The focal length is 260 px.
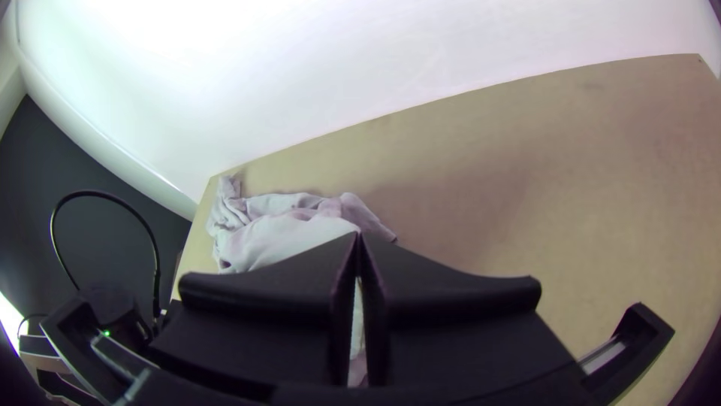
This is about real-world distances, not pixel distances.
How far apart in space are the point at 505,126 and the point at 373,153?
0.177 meters

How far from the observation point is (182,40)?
317 millimetres

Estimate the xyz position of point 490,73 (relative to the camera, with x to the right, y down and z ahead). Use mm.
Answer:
(176, -132, 296)

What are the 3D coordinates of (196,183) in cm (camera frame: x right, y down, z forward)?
(-58.1, 4.1, 79.1)

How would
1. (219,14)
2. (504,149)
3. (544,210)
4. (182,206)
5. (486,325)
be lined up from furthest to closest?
(182,206) > (219,14) > (504,149) > (544,210) > (486,325)

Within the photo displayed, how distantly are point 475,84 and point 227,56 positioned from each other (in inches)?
14.85

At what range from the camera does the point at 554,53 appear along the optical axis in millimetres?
240

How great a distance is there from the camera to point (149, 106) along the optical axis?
0.464 m

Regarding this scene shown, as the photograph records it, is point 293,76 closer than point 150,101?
Yes

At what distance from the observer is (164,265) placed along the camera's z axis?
3.849ft

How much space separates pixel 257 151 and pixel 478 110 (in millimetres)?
461

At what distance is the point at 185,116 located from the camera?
1.596 feet

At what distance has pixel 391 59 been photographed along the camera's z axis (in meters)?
0.319

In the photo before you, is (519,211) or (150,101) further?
(150,101)

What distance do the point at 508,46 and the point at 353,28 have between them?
200mm

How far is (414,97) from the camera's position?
35.8 cm

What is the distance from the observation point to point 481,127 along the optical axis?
0.906ft

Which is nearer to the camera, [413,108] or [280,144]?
[413,108]

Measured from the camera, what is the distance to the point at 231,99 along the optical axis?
1.401ft

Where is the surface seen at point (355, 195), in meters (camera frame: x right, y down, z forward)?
(-0.005, 0.030, 0.333)

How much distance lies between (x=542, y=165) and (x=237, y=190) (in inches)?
21.97

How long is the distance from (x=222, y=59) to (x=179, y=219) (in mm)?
1513

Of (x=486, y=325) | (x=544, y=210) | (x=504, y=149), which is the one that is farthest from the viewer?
(x=504, y=149)
